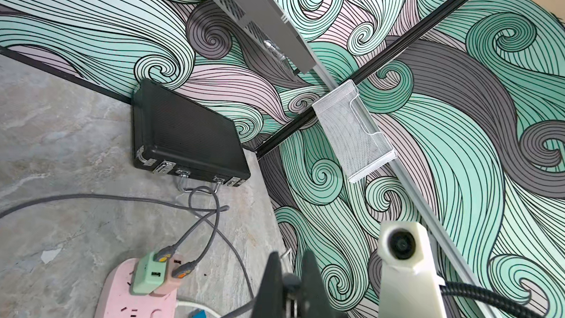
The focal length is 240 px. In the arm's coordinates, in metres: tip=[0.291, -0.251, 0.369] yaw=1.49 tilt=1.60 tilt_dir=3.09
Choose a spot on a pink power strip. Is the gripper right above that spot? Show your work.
Pink power strip: at (127, 312)
Where the gripper would land: below the picture
Error right in the picture ~ 0.060 m
Error up in the picture ~ 0.126 m
Picture right, in the arm's axes = (cos(yaw), sin(yaw)) = (cos(1.49), sin(1.49)) = (0.081, 0.997)
Picture up, in the arm's axes = (-sin(yaw), cos(yaw)) = (-0.997, 0.081)
Move = error right * picture right + error up * picture up = 0.060 * (0.081, 0.997) + 0.126 * (-0.997, 0.081) = (-0.121, 0.070) m
New position = tip + move = (0.291, -0.251) + (-0.121, 0.070) = (0.170, -0.181) m
Distance to move = sqrt((-0.121)**2 + 0.070**2) = 0.140 m
Lined up (within 0.02 m)? 0.140 >= 0.02, so no
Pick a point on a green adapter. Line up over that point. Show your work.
Green adapter: at (151, 269)
Where the gripper would land: below the picture
Error right in the picture ~ 0.047 m
Error up in the picture ~ 0.155 m
Picture right, in the arm's axes = (cos(yaw), sin(yaw)) = (cos(1.49), sin(1.49)) = (0.081, 0.997)
Picture up, in the arm's axes = (-sin(yaw), cos(yaw)) = (-0.997, 0.081)
Move = error right * picture right + error up * picture up = 0.047 * (0.081, 0.997) + 0.155 * (-0.997, 0.081) = (-0.151, 0.059) m
New position = tip + move = (0.291, -0.251) + (-0.151, 0.059) = (0.140, -0.192) m
Distance to move = sqrt((-0.151)**2 + 0.059**2) = 0.162 m
Lined up before the move (within 0.02 m)? 0.162 >= 0.02, so no
